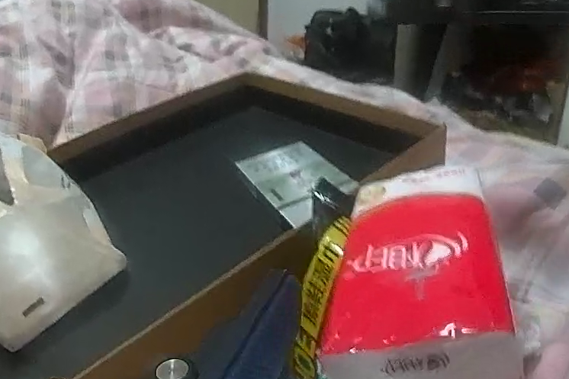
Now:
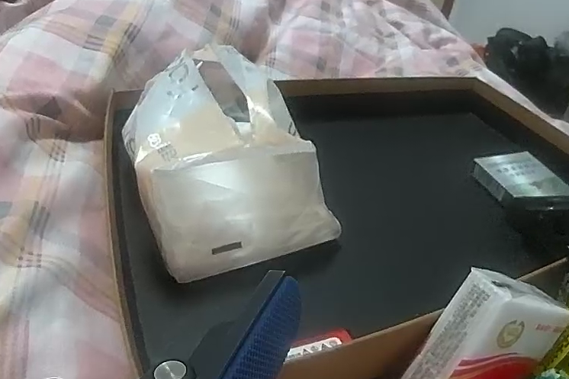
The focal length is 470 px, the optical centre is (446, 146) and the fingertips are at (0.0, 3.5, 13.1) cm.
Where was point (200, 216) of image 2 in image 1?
[0, 287]
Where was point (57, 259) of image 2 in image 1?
out of view
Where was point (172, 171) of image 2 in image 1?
out of view
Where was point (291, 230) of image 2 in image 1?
[78, 272]
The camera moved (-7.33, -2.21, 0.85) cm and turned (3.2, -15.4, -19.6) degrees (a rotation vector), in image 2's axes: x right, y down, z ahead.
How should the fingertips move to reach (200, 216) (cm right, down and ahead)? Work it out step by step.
Same point in image 1: (0, 287)
Lens distortion: too large to triangulate
Estimated depth ≈ 17.9 cm
Right of the camera ≈ -10.5 cm
Down from the camera ≈ 3.0 cm
From the fingertips = (right, down, depth) − fingertips = (-10.5, 3.0, 17.9) − (0.0, 3.5, 13.1) = (-10.5, -0.5, 4.8) cm
Would closing now pinch that exact spot? no
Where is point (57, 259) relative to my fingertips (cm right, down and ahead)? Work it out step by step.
Same point in image 1: out of view, so can't triangulate
Estimated depth ≈ 13.1 cm
Right of the camera ≈ -15.1 cm
Down from the camera ≈ 4.4 cm
From the fingertips = (right, down, depth) − fingertips = (-15.1, 4.4, 13.1) − (0.0, 3.5, 13.1) = (-15.1, 0.9, 0.0) cm
Would closing now pinch that exact spot? no
